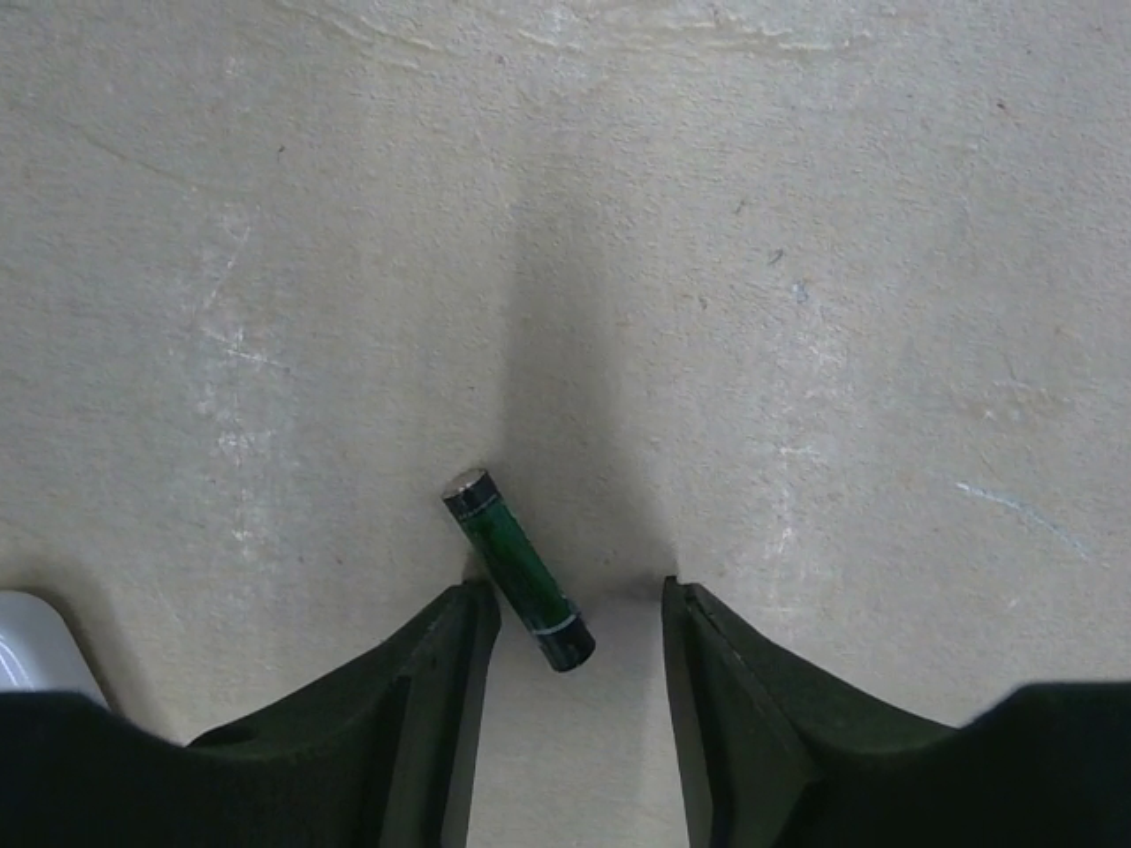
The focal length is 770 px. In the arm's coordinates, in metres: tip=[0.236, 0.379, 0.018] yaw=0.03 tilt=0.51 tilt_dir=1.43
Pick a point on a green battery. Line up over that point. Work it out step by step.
Green battery: pixel (548, 613)
Spot straight below the gripper: (574, 557)
Error right in the picture ≈ -0.006 m
Error up in the picture ≈ -0.008 m
Picture right, in the arm's axes = (cos(yaw), sin(yaw)) = (cos(0.03), sin(0.03)) = (1.000, 0.030)
Picture up, in the arm's axes = (-sin(yaw), cos(yaw)) = (-0.030, 1.000)
Move = error right × picture right + error up × picture up = -0.006 × (1.000, 0.030) + (-0.008) × (-0.030, 1.000) = (-0.006, -0.008) m
New position = tip + move = (0.236, 0.379) + (-0.006, -0.008) = (0.230, 0.371) m
Distance to move = √((-0.006)² + (-0.008)²) = 0.010 m
Lined up before the move (within 0.02 m)? 0.010 < 0.02, so yes
